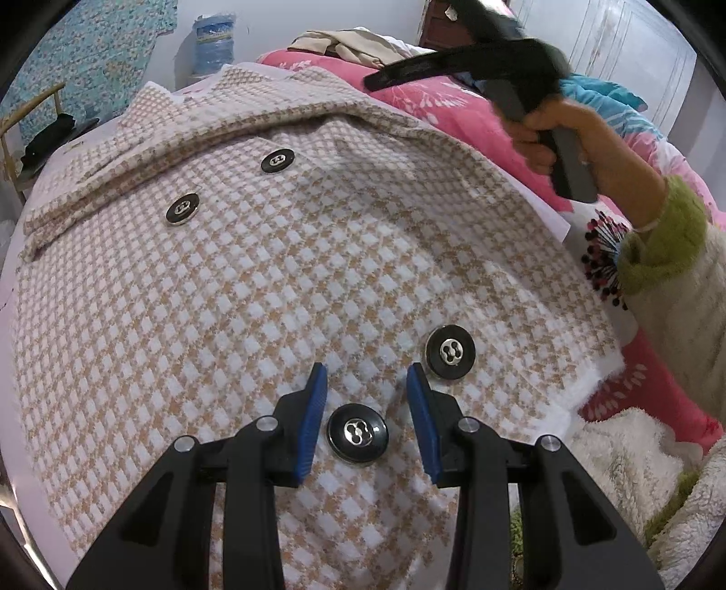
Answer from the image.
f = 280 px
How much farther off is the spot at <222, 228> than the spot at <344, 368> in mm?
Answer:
28 mm
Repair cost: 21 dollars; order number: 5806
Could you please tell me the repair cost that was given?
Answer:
The repair cost is 21 dollars.
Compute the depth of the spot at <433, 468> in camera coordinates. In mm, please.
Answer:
66 mm
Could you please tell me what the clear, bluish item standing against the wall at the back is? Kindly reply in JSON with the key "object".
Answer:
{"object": "plastic water bottle"}
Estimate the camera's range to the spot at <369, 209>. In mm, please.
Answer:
177 mm
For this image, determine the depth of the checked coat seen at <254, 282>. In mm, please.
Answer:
139 mm
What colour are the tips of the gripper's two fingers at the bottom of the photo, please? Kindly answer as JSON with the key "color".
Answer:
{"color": "blue"}
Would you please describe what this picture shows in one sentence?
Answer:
A gripper with two fingers reaches over a beige and white checked garment with dark round buttons laid out on a table, while a person's hand holds a black device at the upper right and colourful bedding lies behind.
